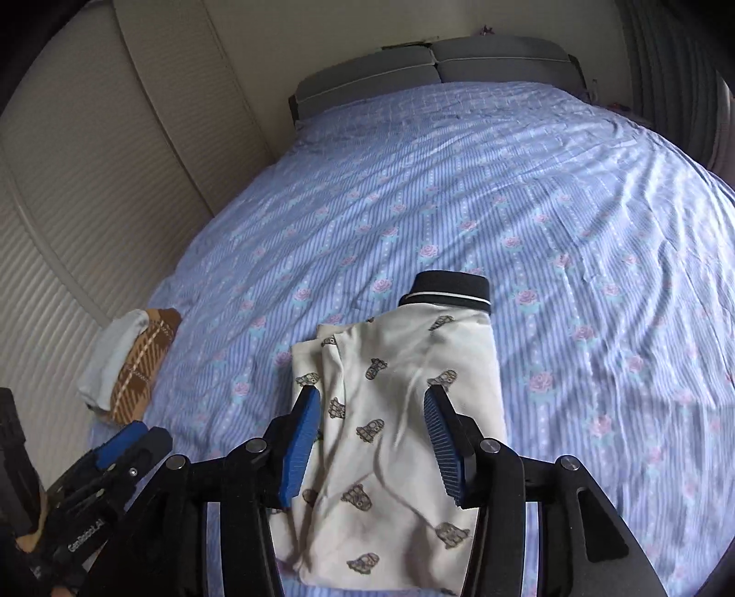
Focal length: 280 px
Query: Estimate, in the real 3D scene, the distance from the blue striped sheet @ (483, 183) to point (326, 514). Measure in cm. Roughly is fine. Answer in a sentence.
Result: A straight line from the blue striped sheet @ (483, 183) to point (326, 514) would be 48 centimeters long.
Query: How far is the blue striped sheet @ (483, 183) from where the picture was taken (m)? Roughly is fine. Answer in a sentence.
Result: From the lens, the blue striped sheet @ (483, 183) is about 0.40 meters away.
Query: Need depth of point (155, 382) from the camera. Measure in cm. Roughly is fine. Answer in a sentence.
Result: Relative to the camera, point (155, 382) sits at a depth of 36 centimeters.
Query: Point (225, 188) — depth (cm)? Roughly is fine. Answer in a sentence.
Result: The depth of point (225, 188) is 150 centimeters.
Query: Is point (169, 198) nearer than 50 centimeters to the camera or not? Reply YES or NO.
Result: NO.
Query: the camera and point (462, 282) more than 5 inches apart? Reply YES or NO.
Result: YES.
